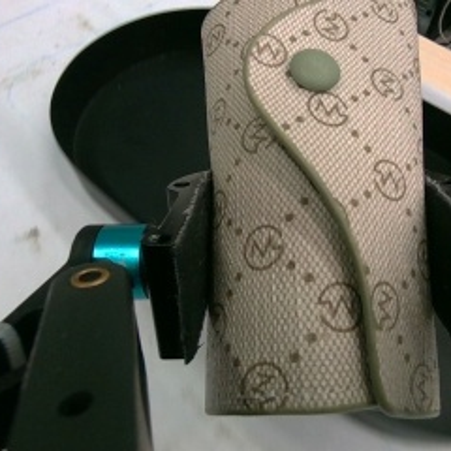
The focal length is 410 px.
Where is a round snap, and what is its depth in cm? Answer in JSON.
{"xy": [314, 68], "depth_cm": 9.0}
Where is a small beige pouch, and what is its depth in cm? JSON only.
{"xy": [318, 207], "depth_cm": 8.8}
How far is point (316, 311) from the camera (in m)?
0.083
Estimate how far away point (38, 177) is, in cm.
21.7
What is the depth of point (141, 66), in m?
0.262
